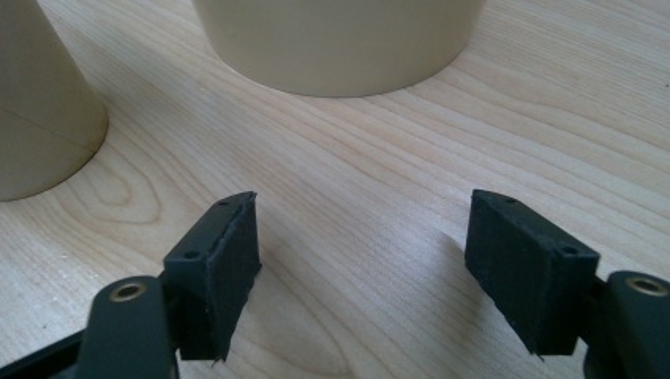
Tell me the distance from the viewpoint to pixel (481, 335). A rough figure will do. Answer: Pixel (481, 335) sits 9 cm from the camera.
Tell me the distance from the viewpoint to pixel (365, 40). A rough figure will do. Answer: Pixel (365, 40) sits 12 cm from the camera.
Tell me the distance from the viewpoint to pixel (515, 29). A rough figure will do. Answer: Pixel (515, 29) sits 16 cm from the camera.
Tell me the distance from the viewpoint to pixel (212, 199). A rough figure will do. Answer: Pixel (212, 199) sits 12 cm from the camera.
